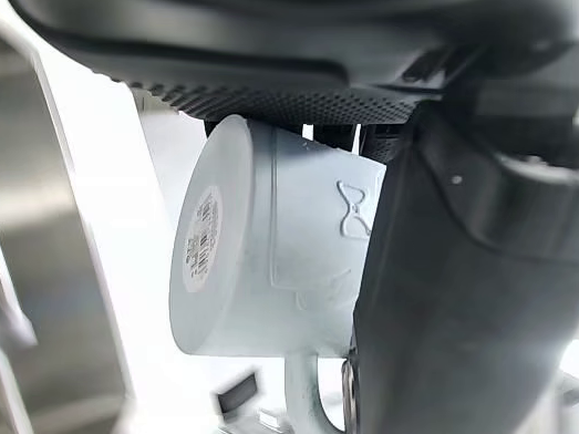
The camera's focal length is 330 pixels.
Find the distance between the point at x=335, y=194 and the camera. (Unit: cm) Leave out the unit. 8
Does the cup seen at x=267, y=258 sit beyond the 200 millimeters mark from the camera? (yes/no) No
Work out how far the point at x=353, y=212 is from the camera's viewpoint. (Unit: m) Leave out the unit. 0.08
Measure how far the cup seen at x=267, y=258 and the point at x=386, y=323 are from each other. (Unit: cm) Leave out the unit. 3
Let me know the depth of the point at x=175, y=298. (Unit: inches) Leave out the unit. 4
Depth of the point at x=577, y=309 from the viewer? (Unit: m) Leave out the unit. 0.05
